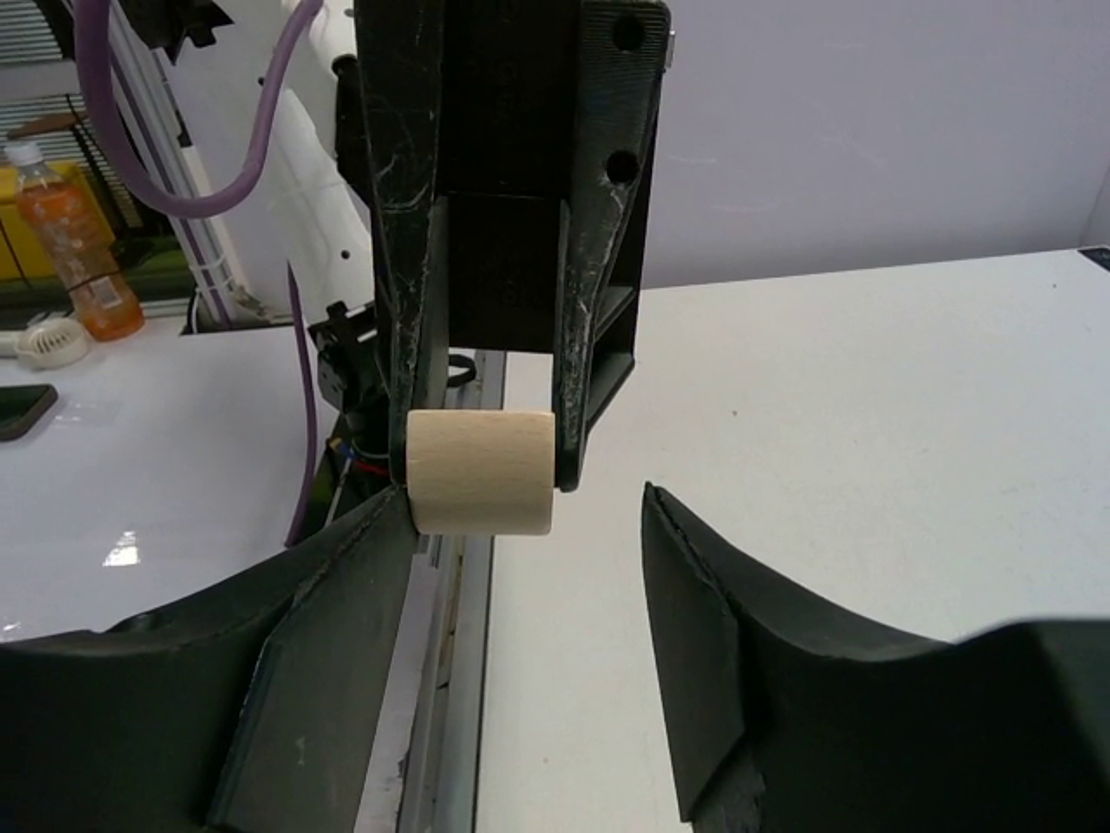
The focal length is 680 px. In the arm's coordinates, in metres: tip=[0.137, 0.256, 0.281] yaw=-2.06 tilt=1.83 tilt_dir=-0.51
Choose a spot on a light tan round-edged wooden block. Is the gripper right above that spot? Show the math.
Light tan round-edged wooden block: at (479, 464)
Spot straight below the gripper: (526, 502)
Offset right in the picture ≈ -0.008 m
Offset up in the picture ≈ -0.003 m
Picture right, in the arm's axes = (cos(yaw), sin(yaw)) = (cos(-2.06), sin(-2.06)) = (-0.470, -0.883)
Picture up, in the arm's axes = (-sin(yaw), cos(yaw)) = (0.883, -0.470)
Move = offset right × picture right + offset up × picture up = -0.008 × (-0.470, -0.883) + (-0.003) × (0.883, -0.470) = (0.001, 0.008) m
New position = tip + move = (0.137, 0.256) + (0.001, 0.008) = (0.138, 0.264) m
Length of the move = √(0.001² + 0.008²) = 0.008 m
Lined up (within 0.02 m)? 0.008 < 0.02, so yes
